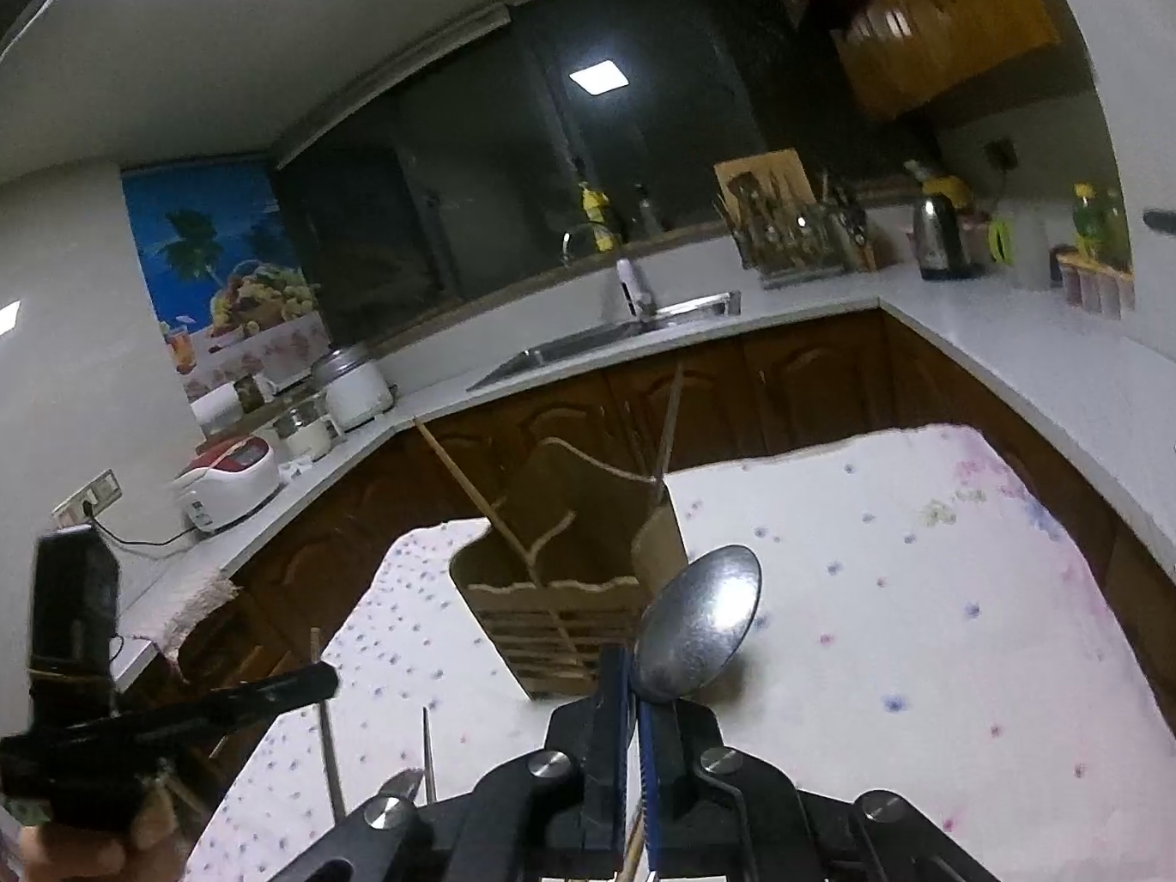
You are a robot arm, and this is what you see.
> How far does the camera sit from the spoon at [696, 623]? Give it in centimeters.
10.8 cm
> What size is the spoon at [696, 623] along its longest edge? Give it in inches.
1.6 in
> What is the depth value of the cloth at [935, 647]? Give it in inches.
12.5 in
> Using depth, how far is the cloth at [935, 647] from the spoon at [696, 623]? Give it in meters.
0.301 m
